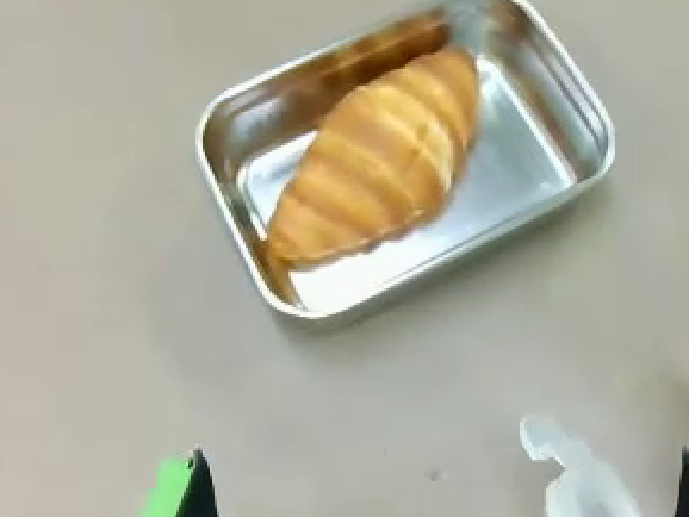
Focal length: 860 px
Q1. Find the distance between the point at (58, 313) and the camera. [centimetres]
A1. about 44.4 centimetres

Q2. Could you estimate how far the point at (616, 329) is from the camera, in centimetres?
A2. about 41.7 centimetres

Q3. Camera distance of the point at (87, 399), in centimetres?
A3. about 42.7 centimetres

